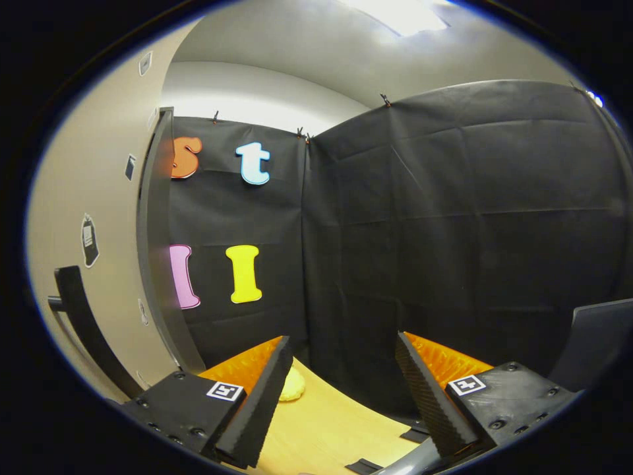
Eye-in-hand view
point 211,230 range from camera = 79.4 centimetres
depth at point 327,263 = 93.2 centimetres
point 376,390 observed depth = 69.7 centimetres
